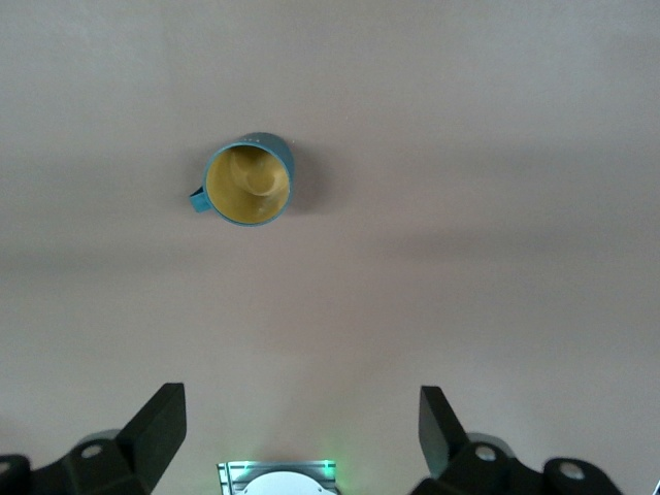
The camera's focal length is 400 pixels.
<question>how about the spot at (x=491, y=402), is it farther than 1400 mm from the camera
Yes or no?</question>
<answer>No.</answer>
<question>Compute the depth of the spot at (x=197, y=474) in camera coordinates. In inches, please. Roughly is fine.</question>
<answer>Depth: 27 in.</answer>
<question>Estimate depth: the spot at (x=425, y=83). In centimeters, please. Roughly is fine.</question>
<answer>That's 43 cm.</answer>
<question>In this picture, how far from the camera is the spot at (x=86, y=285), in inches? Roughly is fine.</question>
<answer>20 in or so.</answer>
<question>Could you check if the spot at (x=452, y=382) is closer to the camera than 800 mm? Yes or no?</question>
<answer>Yes.</answer>
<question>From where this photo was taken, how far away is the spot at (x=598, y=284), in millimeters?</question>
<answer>The spot at (x=598, y=284) sits about 536 mm away.</answer>
